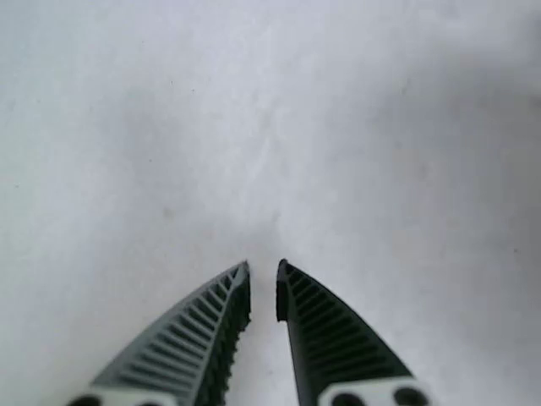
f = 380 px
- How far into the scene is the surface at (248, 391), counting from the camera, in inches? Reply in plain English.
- Its depth is about 5.9 inches.
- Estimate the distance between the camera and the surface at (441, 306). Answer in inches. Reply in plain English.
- That's 5.6 inches.
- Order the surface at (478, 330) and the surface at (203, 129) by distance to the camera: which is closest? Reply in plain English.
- Should be the surface at (478, 330).
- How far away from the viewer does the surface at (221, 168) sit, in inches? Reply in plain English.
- Approximately 6.9 inches.
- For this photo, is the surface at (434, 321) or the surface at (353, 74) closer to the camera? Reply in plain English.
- The surface at (434, 321) is closer.
